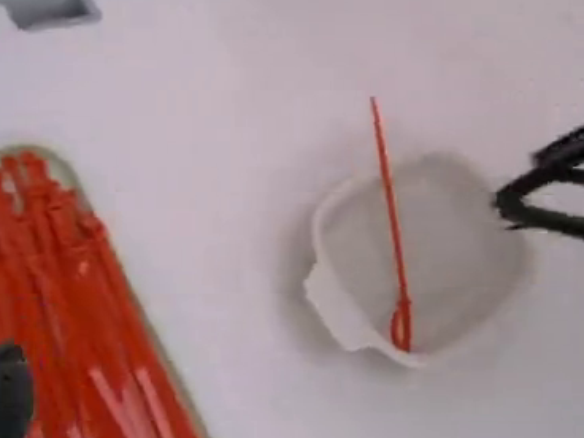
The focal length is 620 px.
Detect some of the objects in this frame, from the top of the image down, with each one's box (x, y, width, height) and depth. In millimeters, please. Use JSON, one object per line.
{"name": "red plastic stick", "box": [370, 97, 41, 255], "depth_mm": 453}
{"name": "white bowl", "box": [305, 152, 225, 215], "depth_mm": 512}

